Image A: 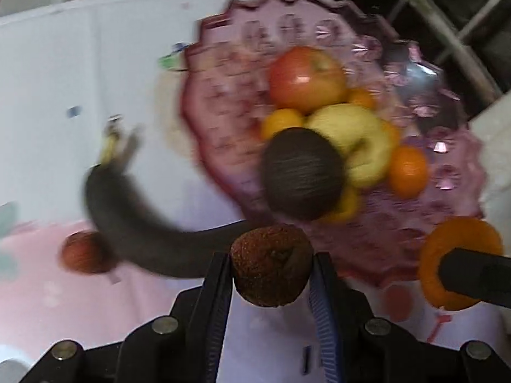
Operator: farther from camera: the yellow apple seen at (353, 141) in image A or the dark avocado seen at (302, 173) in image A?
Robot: the yellow apple
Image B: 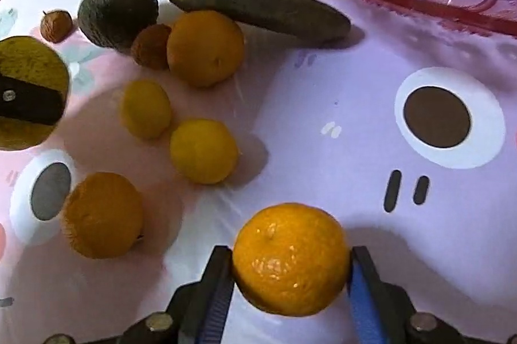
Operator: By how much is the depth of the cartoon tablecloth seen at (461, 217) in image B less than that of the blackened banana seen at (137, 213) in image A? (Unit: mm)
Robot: 54 millimetres
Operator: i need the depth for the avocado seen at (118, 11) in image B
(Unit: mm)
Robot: 199 millimetres
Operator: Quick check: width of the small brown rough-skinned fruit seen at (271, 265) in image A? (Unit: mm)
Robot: 28 millimetres
